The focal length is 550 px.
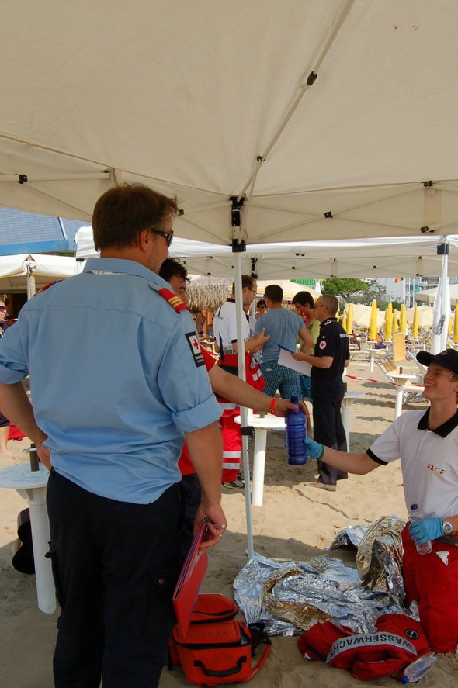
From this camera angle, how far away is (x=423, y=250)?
8675mm

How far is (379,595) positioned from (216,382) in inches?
69.1

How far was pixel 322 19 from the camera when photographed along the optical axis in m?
2.12

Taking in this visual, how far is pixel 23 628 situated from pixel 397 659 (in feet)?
6.53

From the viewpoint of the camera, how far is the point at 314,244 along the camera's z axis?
8.58 m

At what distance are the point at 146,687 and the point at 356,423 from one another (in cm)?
822

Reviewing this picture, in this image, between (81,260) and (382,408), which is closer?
(81,260)

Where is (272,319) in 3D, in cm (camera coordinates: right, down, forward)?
(48, -27, 611)

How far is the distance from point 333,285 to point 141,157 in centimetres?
5332

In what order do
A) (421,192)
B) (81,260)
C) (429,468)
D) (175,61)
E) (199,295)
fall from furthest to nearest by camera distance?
(199,295) → (81,260) → (421,192) → (429,468) → (175,61)

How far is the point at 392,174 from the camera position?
3.46 metres

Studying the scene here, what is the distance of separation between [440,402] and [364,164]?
147cm

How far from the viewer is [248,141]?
9.67ft

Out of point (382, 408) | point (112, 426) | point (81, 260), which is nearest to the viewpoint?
point (112, 426)

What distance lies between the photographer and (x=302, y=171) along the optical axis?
3.39m

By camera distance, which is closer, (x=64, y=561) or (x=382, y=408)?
(x=64, y=561)

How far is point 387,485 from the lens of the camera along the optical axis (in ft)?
19.0

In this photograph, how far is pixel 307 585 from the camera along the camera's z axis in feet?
10.7

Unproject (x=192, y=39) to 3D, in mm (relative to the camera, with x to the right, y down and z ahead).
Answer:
(-134, -1139, 2165)

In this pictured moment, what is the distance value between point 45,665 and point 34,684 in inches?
5.6

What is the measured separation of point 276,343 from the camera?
616cm

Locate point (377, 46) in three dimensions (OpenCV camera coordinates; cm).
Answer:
(59, -118, 225)

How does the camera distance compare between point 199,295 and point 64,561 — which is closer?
point 64,561
